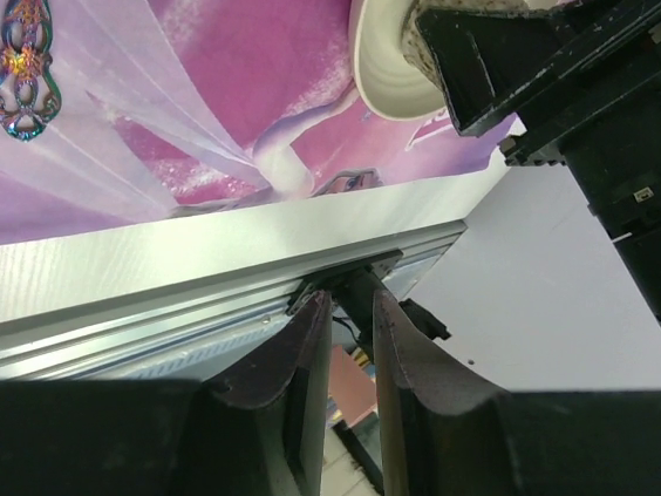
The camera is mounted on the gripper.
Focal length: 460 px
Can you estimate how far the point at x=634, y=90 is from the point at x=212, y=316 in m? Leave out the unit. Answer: 0.374
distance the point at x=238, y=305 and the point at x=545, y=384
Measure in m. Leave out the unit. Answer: 0.562
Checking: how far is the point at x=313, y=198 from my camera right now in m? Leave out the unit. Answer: 0.382
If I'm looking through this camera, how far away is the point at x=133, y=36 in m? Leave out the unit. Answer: 0.183
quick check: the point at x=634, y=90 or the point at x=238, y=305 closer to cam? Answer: point at x=634, y=90
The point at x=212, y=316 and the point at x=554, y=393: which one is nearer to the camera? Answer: point at x=554, y=393
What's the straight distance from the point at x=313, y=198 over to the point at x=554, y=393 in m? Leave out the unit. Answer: 0.354
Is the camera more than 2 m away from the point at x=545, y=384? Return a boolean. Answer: False
